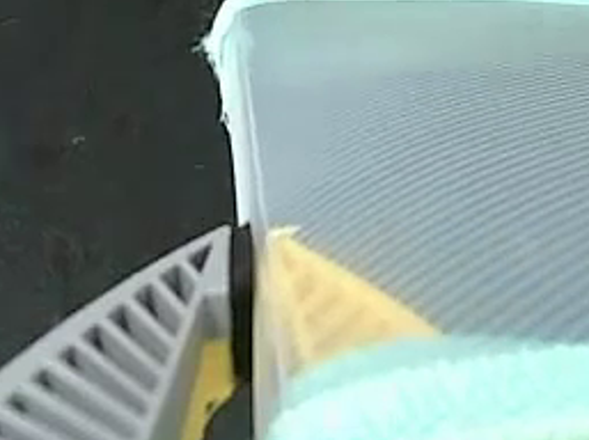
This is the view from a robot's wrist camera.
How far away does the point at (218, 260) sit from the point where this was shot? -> 12.7 cm
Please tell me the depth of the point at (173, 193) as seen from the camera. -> 29.7 cm
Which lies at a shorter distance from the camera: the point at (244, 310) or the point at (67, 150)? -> The point at (244, 310)
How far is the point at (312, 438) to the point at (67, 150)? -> 21.8 cm
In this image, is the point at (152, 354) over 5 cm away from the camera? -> Yes
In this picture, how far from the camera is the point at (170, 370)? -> 10.6 cm
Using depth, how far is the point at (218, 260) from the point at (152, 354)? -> 1.8 cm
